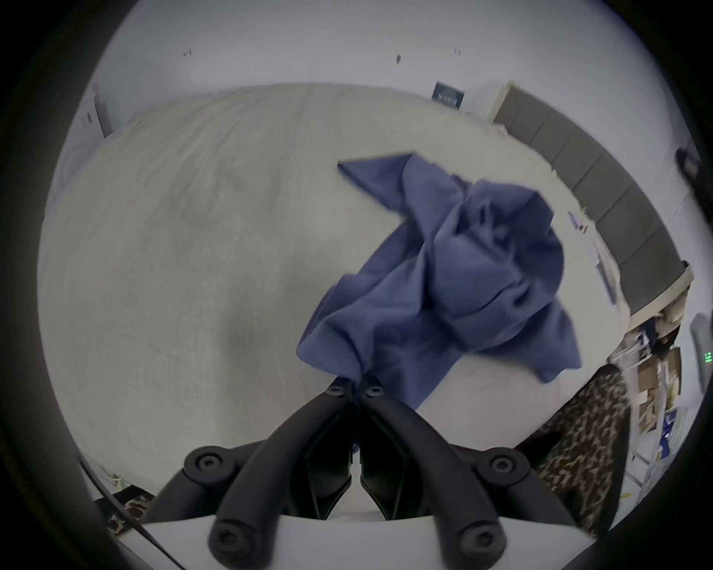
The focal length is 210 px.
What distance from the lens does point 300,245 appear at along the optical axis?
0.17m

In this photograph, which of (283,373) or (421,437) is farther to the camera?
(283,373)

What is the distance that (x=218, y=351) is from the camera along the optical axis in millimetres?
121

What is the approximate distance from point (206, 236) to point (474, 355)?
0.27 m

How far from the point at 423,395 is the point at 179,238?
0.850 feet

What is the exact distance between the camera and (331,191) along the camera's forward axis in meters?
0.21

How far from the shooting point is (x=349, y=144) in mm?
273

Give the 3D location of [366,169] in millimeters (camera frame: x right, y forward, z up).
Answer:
(11, 234, 144)

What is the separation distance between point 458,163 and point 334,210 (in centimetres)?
28.7

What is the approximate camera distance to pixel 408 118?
1.333 feet

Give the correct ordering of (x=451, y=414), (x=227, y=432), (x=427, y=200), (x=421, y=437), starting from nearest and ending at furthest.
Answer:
(x=421, y=437) < (x=227, y=432) < (x=451, y=414) < (x=427, y=200)

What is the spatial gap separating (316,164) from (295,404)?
0.26m

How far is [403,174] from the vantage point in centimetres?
22.0

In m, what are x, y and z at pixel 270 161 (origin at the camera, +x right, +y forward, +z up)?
(-0.110, 0.222, 0.157)

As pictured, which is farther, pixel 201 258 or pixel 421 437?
pixel 201 258

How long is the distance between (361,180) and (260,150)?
15.4 cm

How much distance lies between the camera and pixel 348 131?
29.6 centimetres

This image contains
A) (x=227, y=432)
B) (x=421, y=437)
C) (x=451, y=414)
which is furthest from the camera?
(x=451, y=414)

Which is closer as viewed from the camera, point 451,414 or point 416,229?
point 451,414

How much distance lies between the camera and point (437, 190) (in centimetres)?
20.1

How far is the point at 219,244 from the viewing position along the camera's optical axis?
0.16 m

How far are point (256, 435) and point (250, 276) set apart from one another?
117 mm

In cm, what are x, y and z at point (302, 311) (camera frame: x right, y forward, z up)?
(-3.9, 14.8, -1.9)
